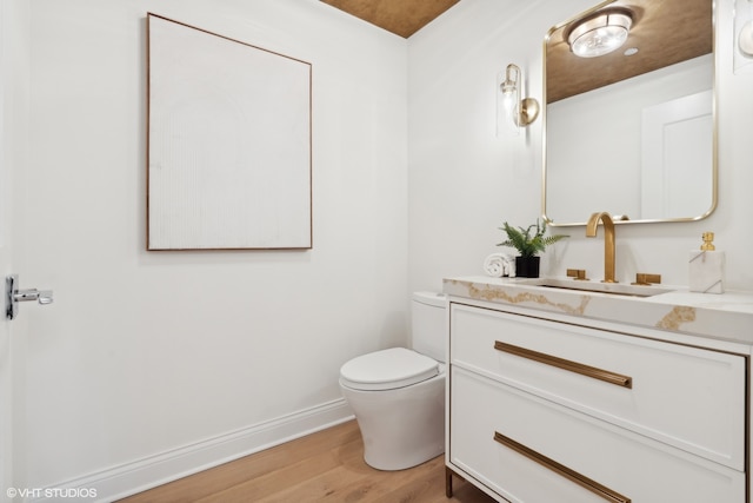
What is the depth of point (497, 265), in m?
1.73
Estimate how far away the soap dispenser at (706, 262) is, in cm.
117.5
